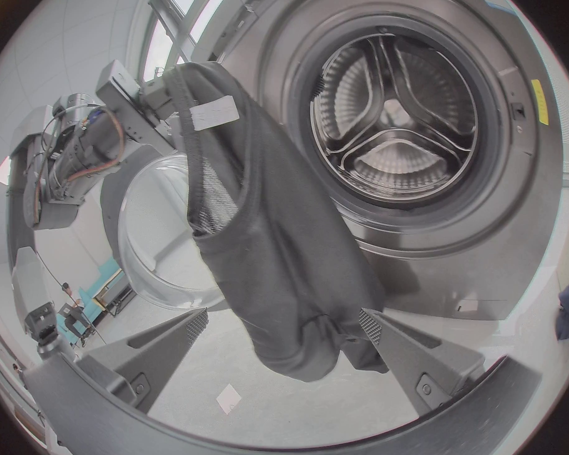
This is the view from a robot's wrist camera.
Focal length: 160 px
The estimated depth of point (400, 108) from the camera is 31.5cm.
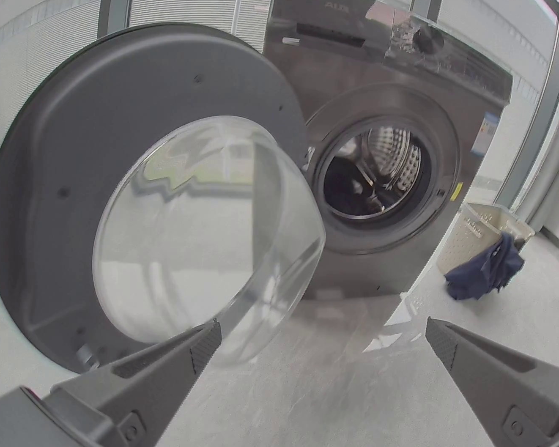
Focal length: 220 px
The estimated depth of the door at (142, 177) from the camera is 16.1cm.
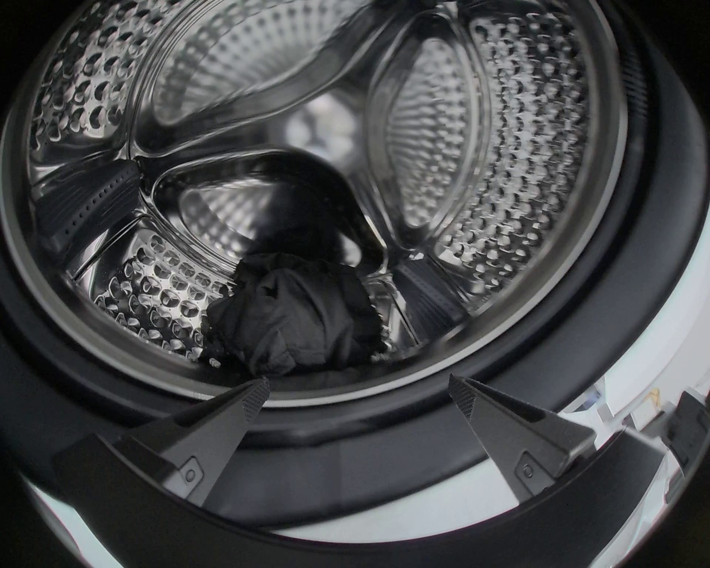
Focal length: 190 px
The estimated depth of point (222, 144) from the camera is 15.6cm.
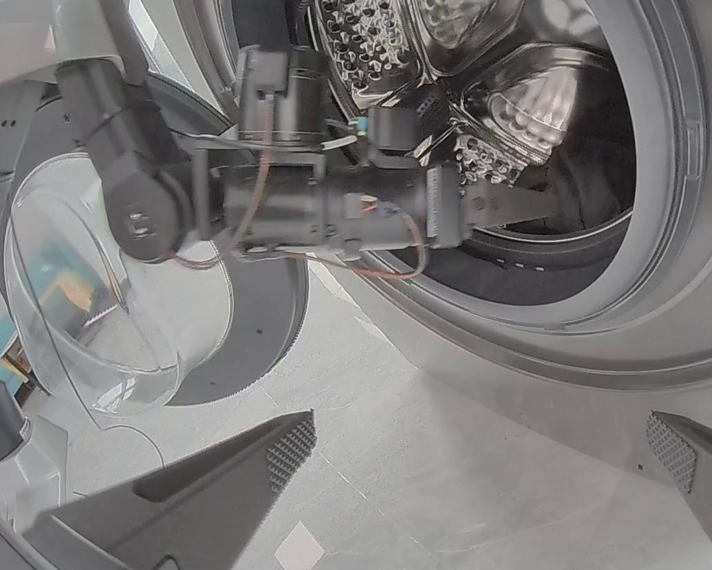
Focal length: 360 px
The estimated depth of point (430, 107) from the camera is 46.0cm.
